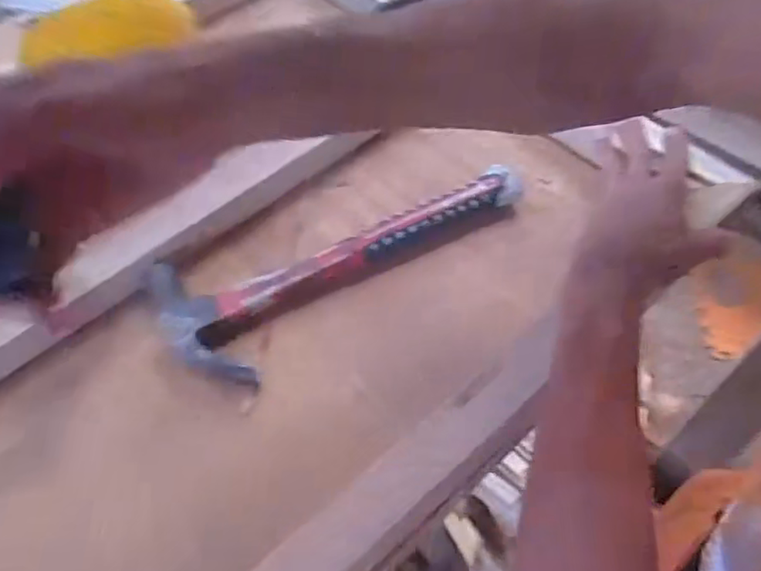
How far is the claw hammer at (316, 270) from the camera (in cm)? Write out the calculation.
Opposite edges: (152, 300), (522, 192)
Actual size across the view: about 32.7 cm
Size in the image = sqrt((522 - 152)^2 + (300 - 192)^2) = 385 px
Focal length: about 620 px
Depth = focal length * actual size / size in the image = 620 * 32.7 / 385 = 52.7 cm
